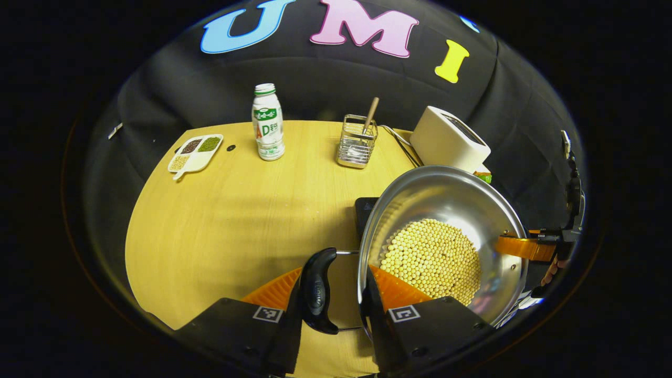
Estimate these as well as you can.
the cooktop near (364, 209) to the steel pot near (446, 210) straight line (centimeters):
13.0
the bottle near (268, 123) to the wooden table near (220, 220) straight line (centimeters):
23.6
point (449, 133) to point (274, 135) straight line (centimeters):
40.1
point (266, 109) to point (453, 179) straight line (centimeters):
34.2
